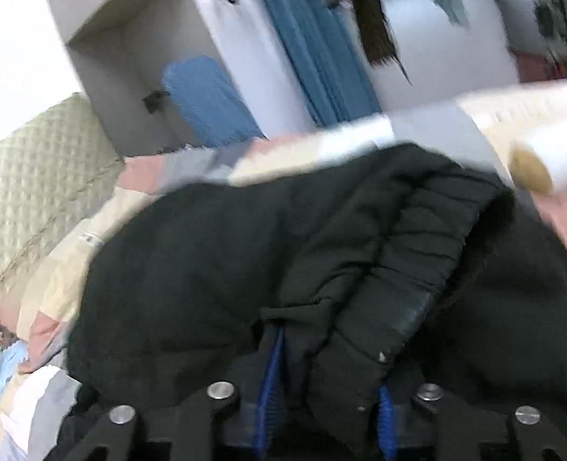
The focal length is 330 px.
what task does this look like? handling or folding a garment
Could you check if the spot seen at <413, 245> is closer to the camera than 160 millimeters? Yes.
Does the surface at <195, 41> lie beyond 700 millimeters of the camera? Yes.
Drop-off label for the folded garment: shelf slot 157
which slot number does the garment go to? slot 157
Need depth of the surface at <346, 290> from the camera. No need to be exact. Roughly 101 millimeters.
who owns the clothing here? can't tell from the photo
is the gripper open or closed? It looks partly open, with black fabric between the fingers.
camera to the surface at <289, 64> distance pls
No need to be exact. Its depth is about 2118 millimeters.
